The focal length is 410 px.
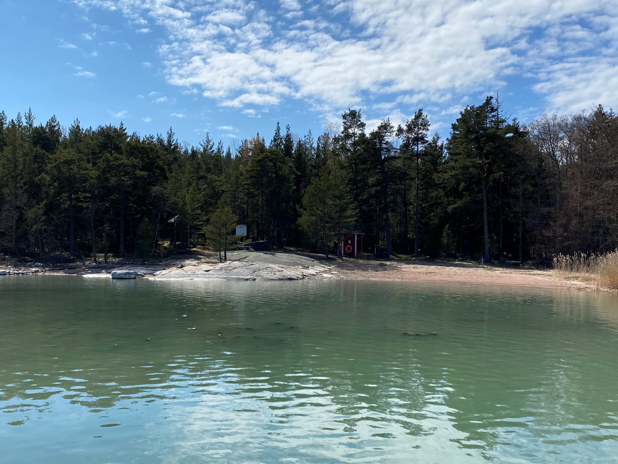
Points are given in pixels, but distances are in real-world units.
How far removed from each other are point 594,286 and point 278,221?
1355 inches

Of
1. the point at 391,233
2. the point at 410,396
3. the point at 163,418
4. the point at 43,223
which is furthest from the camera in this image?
the point at 391,233

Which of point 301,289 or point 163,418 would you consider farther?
point 301,289

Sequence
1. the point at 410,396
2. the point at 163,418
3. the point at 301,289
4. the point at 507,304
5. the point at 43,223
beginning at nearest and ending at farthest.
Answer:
the point at 163,418, the point at 410,396, the point at 507,304, the point at 301,289, the point at 43,223

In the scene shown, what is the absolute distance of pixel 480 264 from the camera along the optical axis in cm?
4400

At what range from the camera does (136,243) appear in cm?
4372

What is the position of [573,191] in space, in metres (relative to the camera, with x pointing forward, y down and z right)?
(40.03, -3.91, 25.59)

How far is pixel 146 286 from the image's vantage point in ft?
95.2

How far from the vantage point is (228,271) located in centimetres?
3638

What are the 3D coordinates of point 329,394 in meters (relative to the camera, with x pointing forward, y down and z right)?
(8.38, 3.28, 0.41)

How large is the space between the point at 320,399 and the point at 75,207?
47.5 metres

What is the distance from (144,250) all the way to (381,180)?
94.5 feet

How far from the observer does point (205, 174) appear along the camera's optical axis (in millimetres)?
57781

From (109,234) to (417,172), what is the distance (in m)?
37.1

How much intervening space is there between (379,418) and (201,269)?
105ft

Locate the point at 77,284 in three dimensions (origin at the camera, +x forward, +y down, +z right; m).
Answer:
(29.91, 3.81, -16.72)

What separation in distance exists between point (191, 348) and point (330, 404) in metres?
5.71

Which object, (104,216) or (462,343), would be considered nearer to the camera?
(462,343)

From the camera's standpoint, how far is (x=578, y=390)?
28.9 ft

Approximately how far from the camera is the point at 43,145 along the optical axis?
55.8m

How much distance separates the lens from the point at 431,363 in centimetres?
1069

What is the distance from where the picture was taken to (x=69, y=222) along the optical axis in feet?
153

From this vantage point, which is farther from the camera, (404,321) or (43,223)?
(43,223)
